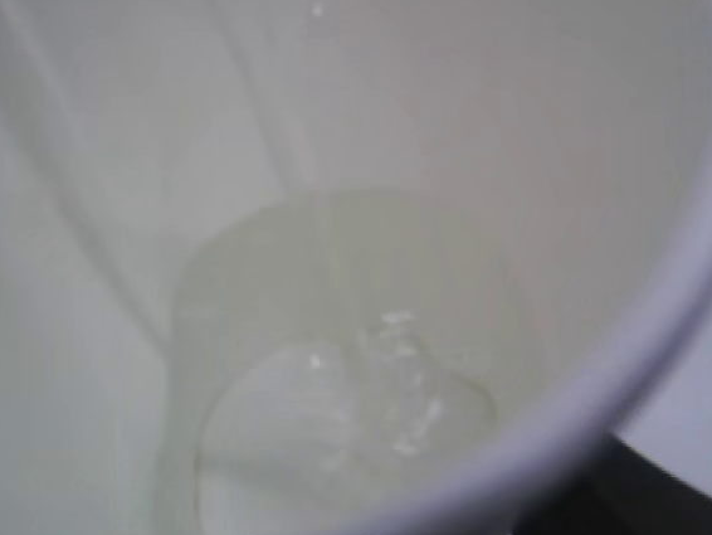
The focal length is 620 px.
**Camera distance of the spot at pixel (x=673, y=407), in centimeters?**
roughly 29.1cm

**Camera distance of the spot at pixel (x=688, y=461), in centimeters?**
roughly 27.4cm

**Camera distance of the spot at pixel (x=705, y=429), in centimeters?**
roughly 28.2cm

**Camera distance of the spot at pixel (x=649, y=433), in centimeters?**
roughly 28.5cm

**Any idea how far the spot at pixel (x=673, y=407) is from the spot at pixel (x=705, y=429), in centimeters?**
roughly 1.5cm

